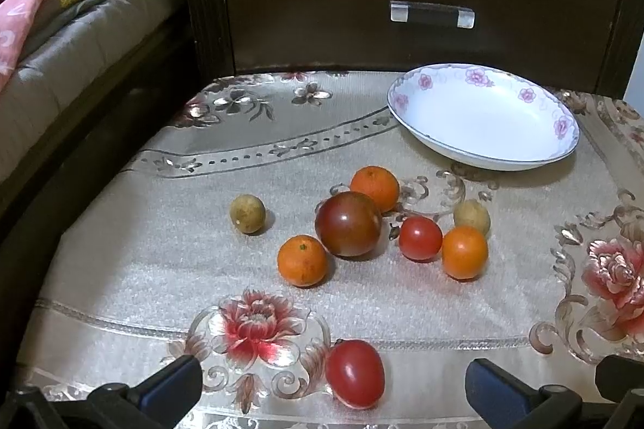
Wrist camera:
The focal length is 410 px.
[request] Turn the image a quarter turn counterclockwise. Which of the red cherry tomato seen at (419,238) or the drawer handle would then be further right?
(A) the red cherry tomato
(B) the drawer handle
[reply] A
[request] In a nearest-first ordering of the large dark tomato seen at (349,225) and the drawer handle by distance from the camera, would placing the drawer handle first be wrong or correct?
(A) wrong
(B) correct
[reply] A
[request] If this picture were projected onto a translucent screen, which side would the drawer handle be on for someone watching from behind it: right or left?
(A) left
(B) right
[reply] A
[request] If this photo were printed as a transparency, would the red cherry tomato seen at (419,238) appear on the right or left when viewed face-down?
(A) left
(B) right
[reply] A
